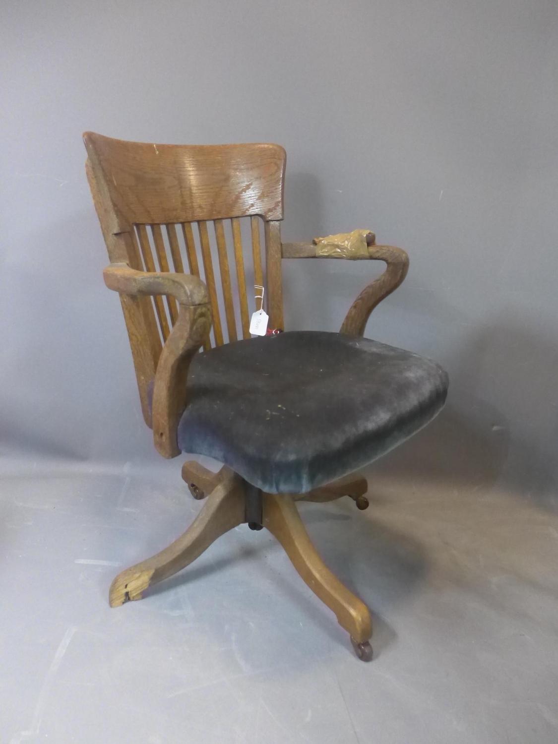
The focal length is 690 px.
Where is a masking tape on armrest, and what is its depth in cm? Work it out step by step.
Position in the image: (345, 245)
Opposite edges: (316, 248), (375, 240)
Apparent size = sqrt((375 - 316)^2 + (248 - 240)^2) = 60 px
True size: about 11.2 cm
Distance = focal length * true size / apparent size = 690 * 11.2 / 60 = 128.8 cm
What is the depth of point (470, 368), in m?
1.626
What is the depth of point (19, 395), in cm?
166.3
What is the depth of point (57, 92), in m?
1.434
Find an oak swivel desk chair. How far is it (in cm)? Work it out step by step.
Position in the image: (248, 382)
Opposite edges: (151, 144), (370, 657)
Apparent size = sqrt((370 - 151)^2 + (657 - 144)^2) = 558 px
True size: about 95.3 cm
Distance = focal length * true size / apparent size = 690 * 95.3 / 558 = 117.8 cm
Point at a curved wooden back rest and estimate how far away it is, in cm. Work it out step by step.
Position in the image: (177, 243)
Opposite edges: (172, 145), (213, 343)
Apparent size = sqrt((213 - 172)^2 + (343 - 145)^2) = 202 px
True size: about 38.7 cm
Distance = focal length * true size / apparent size = 690 * 38.7 / 202 = 132.2 cm
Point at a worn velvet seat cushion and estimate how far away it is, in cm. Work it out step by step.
Position in the image: (305, 404)
Opposite edges: (180, 422), (446, 391)
Apparent size = sqrt((446 - 180)^2 + (422 - 391)^2) = 268 px
True size: about 41.2 cm
Distance = focal length * true size / apparent size = 690 * 41.2 / 268 = 106.1 cm
